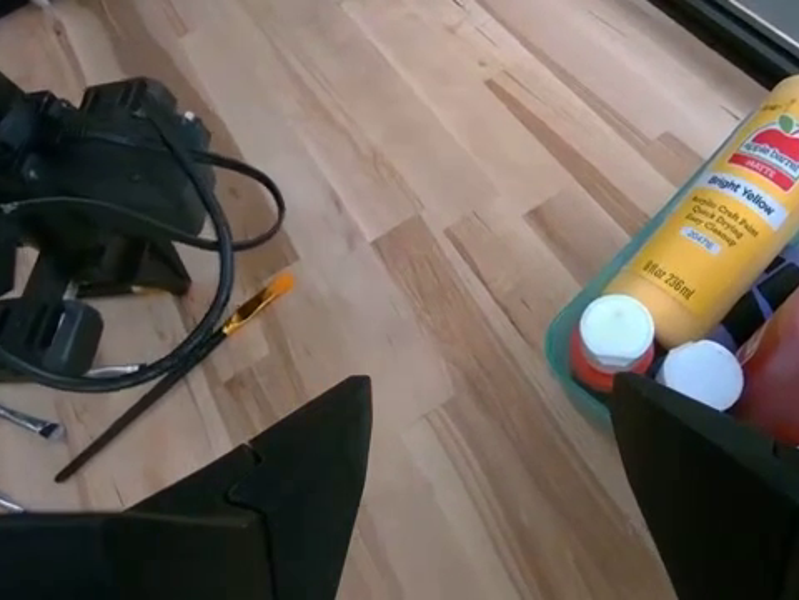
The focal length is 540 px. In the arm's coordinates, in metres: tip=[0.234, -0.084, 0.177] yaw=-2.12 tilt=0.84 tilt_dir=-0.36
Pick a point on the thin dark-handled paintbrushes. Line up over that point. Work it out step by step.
Thin dark-handled paintbrushes: pixel (7, 415)
Spot straight below the gripper: (547, 498)
Error right in the picture ≈ -0.337 m
Error up in the picture ≈ 0.053 m
Picture right, in the arm's axes = (cos(yaw), sin(yaw)) = (cos(-2.12), sin(-2.12)) = (-0.522, -0.853)
Picture up, in the arm's axes = (-sin(yaw), cos(yaw)) = (0.853, -0.522)
Move = error right · picture right + error up · picture up = -0.337 · (-0.522, -0.853) + 0.053 · (0.853, -0.522) = (0.221, 0.260) m
Goal = tip + move = (0.234, -0.084) + (0.221, 0.260) = (0.455, 0.176) m
Length of the move = √(0.221² + 0.260²) = 0.341 m
Lined up to begin with (within 0.02 m)? 0.341 ≥ 0.02, so no
